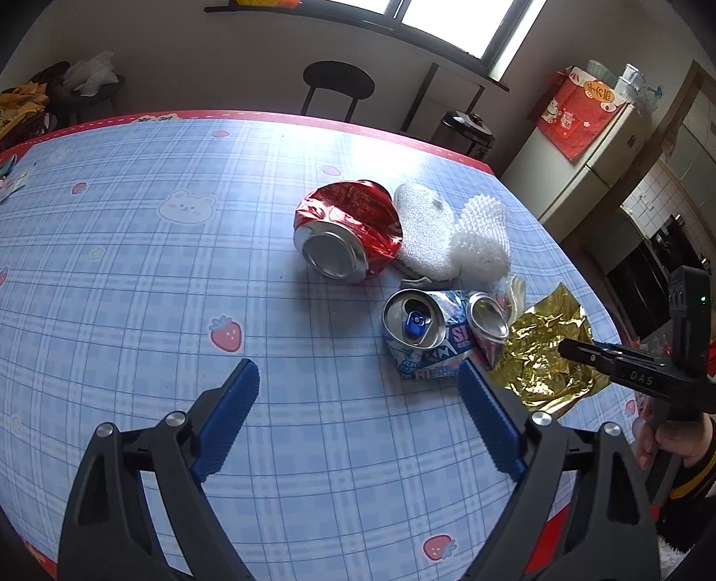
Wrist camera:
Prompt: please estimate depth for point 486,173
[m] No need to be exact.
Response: 0.53 m, roughly.

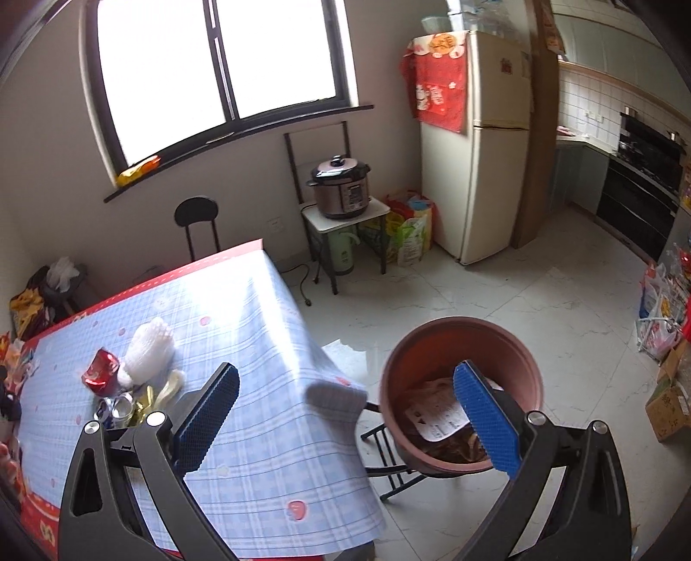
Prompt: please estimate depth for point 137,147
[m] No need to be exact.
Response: 0.97 m, roughly.

